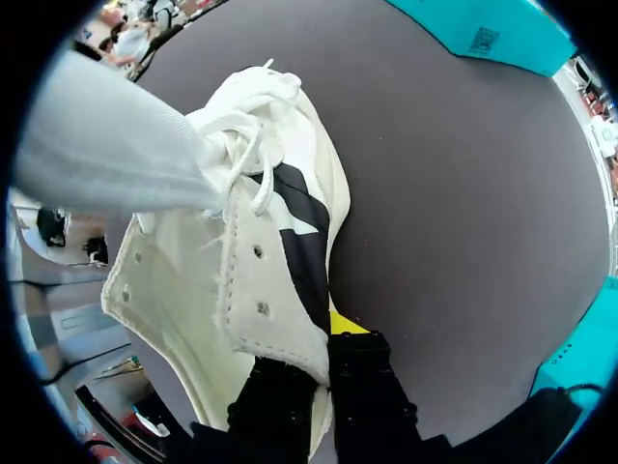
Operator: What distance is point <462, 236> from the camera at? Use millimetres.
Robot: 133 millimetres
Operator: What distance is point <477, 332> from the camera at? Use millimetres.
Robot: 127 millimetres
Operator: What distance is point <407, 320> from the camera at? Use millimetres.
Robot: 141 millimetres
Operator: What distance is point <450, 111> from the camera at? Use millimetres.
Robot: 133 millimetres
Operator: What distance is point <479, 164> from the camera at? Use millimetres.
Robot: 129 millimetres
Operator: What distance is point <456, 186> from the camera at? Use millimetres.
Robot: 134 millimetres
